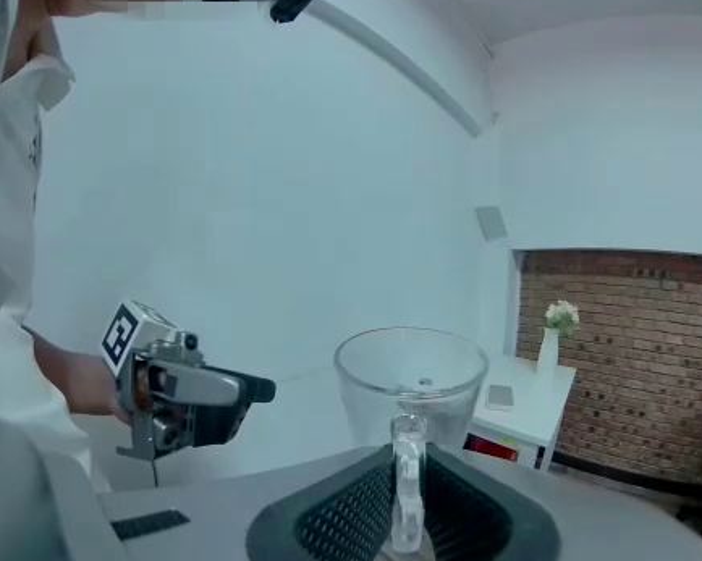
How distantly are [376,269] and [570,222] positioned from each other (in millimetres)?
1169

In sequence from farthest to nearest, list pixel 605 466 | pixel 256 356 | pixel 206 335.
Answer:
pixel 605 466
pixel 256 356
pixel 206 335

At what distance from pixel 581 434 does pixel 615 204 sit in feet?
4.63

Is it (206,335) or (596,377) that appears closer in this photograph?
(206,335)

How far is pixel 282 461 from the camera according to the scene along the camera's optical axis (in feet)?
2.01

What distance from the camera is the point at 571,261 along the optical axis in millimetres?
1088

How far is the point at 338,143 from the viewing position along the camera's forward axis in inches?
30.04

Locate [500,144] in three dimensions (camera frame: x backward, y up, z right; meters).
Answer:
(-1.376, 0.972, 0.957)

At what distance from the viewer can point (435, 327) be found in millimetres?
1067

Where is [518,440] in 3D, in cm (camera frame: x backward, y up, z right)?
(-49.9, -46.3, 46.7)

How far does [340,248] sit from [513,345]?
1327mm

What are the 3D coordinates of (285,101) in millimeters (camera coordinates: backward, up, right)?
(-658, 522, -210)

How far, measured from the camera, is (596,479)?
2.327 ft

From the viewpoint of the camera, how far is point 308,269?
708 millimetres

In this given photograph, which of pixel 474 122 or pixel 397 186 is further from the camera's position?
pixel 474 122

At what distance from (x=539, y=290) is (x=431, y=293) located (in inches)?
33.40

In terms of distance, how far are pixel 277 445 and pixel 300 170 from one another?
30.69 inches

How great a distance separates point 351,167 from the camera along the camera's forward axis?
0.80m

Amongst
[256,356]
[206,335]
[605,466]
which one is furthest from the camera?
[605,466]

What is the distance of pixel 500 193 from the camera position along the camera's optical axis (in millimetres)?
1350

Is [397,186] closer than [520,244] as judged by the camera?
Yes

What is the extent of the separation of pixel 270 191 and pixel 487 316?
132.7 centimetres

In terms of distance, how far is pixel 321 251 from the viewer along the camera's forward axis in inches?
28.82
